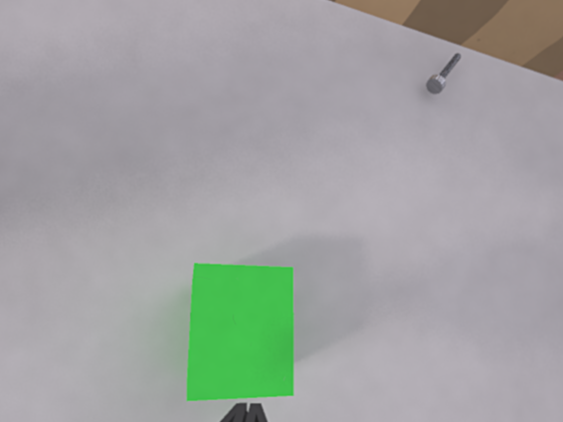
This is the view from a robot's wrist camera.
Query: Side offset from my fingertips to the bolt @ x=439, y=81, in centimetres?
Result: right by 12.9
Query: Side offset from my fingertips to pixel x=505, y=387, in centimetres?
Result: right by 16.9
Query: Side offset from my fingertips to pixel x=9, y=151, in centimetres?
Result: left by 15.3
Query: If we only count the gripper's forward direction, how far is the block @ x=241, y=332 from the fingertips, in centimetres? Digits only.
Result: 5.4
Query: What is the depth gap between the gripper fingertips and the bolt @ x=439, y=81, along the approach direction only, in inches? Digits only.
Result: 8.9
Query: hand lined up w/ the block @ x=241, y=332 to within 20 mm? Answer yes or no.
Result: yes
